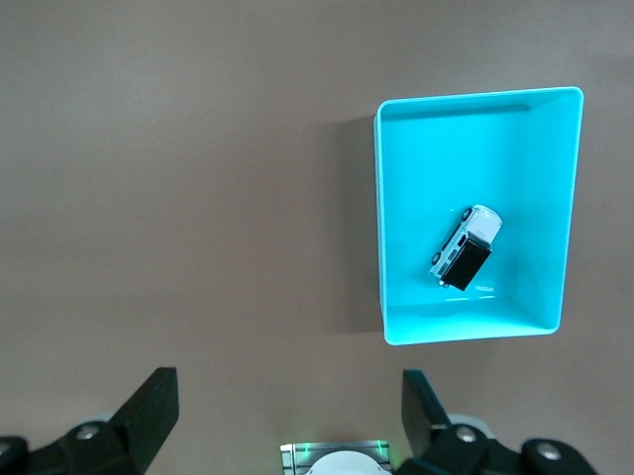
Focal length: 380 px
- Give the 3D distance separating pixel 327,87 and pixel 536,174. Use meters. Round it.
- Roughly 0.32 m.
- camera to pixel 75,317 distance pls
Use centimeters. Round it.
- Roughly 63 cm.
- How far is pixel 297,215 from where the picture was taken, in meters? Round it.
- Roughly 0.58 m.
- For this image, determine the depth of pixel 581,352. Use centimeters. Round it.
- Roughly 64 cm.
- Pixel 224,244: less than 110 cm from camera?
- Yes.
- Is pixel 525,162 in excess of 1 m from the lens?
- No.
